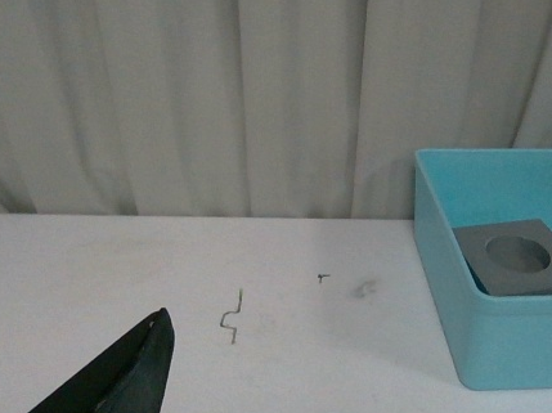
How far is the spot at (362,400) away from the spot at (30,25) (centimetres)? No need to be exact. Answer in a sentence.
Measured in 3D, the distance from the spot at (362,400) to the spot at (30,25) is 44 centimetres.
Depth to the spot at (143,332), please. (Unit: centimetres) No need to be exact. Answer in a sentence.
The estimated depth of the spot at (143,332) from the camera is 9 centimetres.
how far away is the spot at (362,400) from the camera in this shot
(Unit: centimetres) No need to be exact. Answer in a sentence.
Seen from the camera, the spot at (362,400) lies at a depth of 38 centimetres.
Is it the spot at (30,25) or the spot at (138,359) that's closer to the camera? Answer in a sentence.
Between the spot at (138,359) and the spot at (30,25), the nearer to the camera turns out to be the spot at (138,359).
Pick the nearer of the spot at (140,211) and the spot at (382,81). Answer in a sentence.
In this photo, of the spot at (140,211) and the spot at (382,81), the one closer to the camera is the spot at (382,81).
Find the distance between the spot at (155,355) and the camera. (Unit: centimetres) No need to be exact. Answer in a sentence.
Looking through the camera, the spot at (155,355) is about 9 centimetres away.
